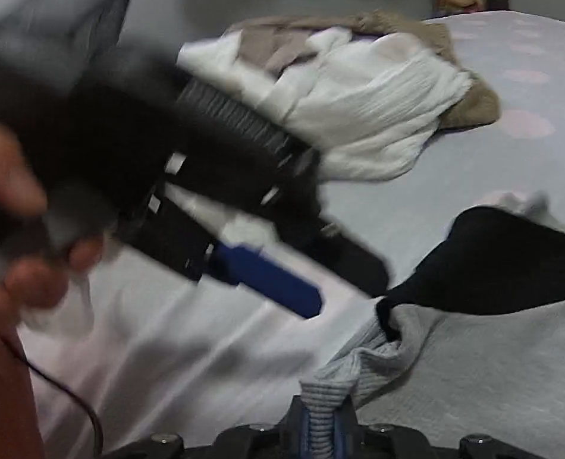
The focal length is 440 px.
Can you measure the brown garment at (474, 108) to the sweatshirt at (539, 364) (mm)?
I get 321 mm.
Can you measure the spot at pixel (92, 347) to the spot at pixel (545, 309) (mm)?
I get 276 mm.
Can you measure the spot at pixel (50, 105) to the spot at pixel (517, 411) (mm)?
I get 201 mm.
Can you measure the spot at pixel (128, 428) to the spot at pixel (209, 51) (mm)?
I get 412 mm.
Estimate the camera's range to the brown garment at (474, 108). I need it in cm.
42.1 cm, roughly.
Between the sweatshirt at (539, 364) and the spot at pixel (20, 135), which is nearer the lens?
Pretty sure it's the spot at pixel (20, 135).
